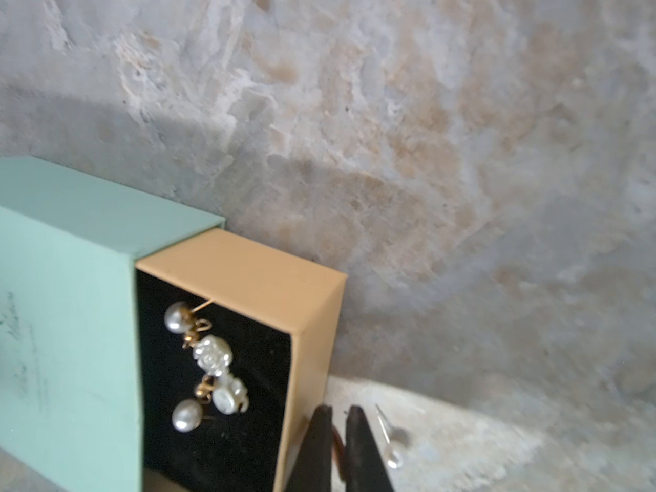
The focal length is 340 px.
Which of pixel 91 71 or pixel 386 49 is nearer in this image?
pixel 386 49

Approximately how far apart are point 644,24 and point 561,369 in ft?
0.25

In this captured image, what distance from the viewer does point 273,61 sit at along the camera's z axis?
0.308 ft

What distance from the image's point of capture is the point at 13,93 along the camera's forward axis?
0.438 feet

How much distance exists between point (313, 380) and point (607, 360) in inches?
2.92

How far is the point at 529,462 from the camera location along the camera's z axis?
9.9 cm

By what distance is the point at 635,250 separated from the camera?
75 mm

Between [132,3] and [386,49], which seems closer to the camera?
[386,49]

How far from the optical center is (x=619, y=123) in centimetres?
7.0

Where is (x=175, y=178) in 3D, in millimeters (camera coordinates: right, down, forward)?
(-51, -21, 117)

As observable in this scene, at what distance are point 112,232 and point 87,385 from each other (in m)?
0.04

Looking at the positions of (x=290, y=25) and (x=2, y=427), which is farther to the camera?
(x=2, y=427)

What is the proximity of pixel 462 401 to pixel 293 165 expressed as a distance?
0.266ft

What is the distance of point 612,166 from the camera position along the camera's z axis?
0.238 feet

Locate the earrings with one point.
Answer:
(213, 359)

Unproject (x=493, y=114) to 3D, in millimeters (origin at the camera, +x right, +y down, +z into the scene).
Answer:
(39, -29, 78)

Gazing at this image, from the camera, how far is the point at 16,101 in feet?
0.44

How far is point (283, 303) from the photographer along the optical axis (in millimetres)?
79
